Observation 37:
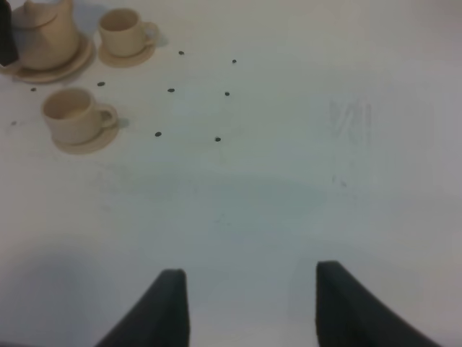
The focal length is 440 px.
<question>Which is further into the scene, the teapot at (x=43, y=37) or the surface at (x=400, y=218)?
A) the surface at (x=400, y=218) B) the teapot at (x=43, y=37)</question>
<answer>B</answer>
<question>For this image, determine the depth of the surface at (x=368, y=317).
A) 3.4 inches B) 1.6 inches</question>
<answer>A</answer>
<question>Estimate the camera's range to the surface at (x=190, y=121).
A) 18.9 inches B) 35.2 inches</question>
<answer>A</answer>
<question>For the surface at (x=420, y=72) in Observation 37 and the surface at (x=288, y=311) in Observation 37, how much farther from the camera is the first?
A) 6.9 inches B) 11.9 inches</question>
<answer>A</answer>
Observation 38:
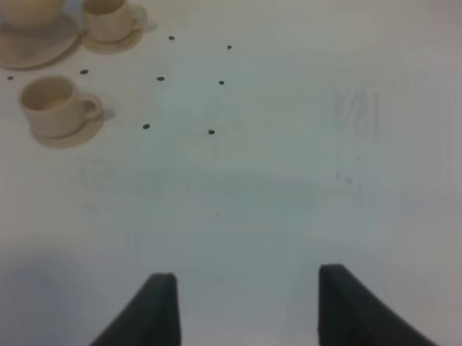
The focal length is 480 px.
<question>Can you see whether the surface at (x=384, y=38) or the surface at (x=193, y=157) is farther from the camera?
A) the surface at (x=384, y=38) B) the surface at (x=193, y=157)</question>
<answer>A</answer>
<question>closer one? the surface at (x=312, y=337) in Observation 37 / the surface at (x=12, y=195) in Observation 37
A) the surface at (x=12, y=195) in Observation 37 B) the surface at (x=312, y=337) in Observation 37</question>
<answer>B</answer>
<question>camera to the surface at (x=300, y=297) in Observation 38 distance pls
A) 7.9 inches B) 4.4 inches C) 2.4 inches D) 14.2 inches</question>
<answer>D</answer>
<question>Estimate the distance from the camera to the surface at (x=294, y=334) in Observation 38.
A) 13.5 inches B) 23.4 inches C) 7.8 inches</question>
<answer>A</answer>
